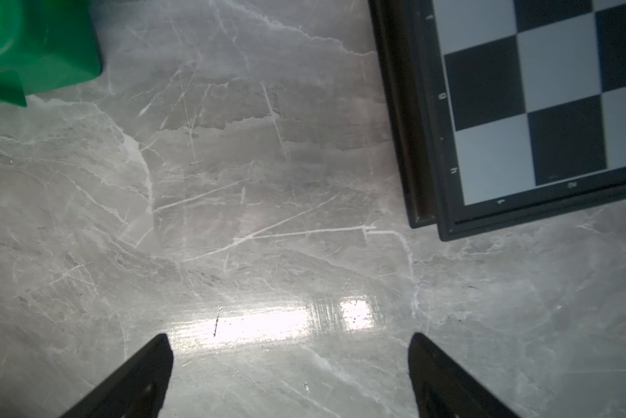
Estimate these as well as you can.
Which gripper-frame move puts the fingers right at the chequered board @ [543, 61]? A rough figure will do. Write numbers in words.
Answer:
right one hundred twenty-three millimetres, then up ninety-six millimetres, then forward seventy-four millimetres
